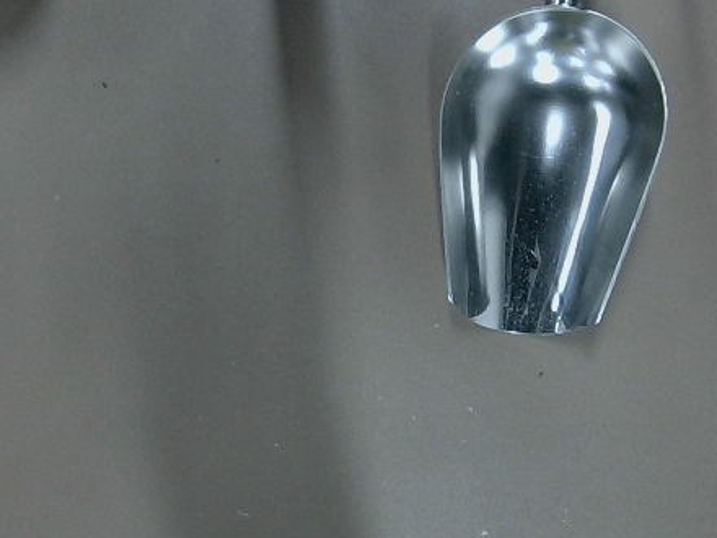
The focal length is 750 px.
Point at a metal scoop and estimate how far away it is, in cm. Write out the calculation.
Pixel: (553, 101)
Endpoints: (447, 87), (662, 87)
Apparent size = 662 - 447 = 215 px
Real size ~ 9.3 cm
Depth = focal length * real size / apparent size = 750 * 9.3 / 215 = 32.4 cm
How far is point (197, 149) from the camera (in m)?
0.36
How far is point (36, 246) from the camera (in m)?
0.36
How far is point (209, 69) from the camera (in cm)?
36.5
